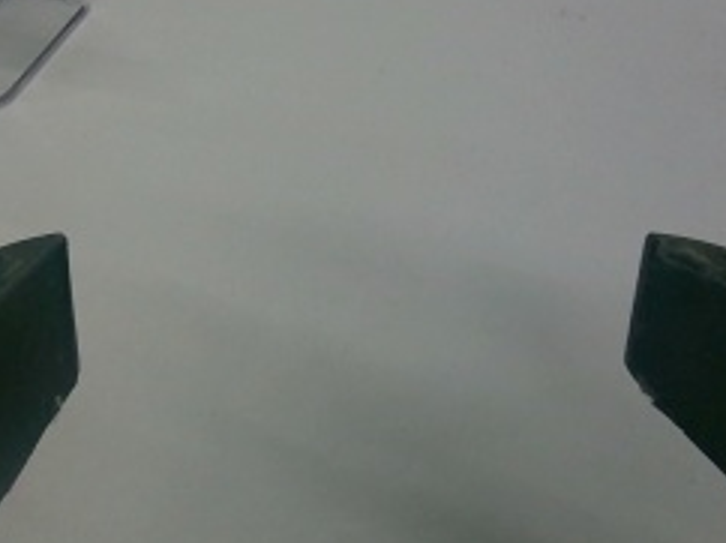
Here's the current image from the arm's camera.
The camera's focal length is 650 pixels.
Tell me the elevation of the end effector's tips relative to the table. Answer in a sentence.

The fingertips are 4.7 centimeters off the table.

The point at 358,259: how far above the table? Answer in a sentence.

Measured up from the table, the point at 358,259 is at 0.0 centimeters.

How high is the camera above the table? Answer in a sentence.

The lens's height over the table is 14.3 centimeters.

